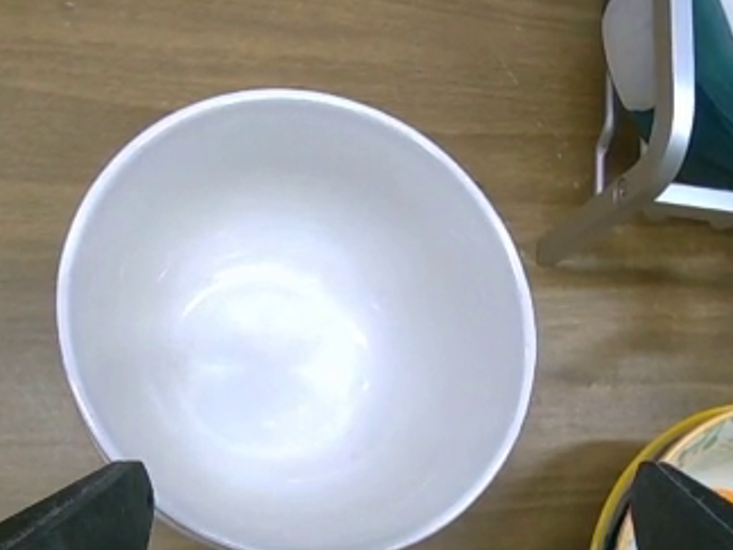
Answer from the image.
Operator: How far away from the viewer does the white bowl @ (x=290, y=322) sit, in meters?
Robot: 0.266 m.
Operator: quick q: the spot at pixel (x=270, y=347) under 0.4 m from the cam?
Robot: Yes.
